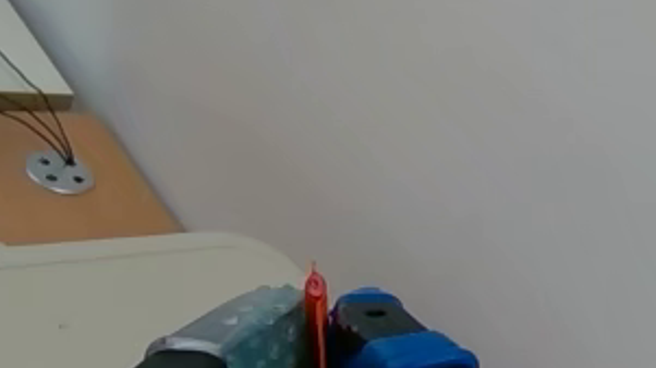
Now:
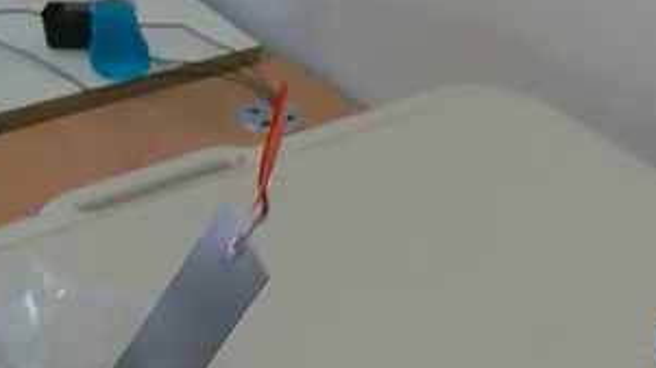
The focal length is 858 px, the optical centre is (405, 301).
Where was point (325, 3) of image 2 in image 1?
[147, 82]
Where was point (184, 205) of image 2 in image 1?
out of view
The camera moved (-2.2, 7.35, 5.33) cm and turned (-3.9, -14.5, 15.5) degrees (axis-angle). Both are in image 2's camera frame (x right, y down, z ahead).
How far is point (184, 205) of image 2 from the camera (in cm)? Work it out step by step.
Same point in image 1: out of view, so can't triangulate
Depth by eye ≈ 48.0 cm
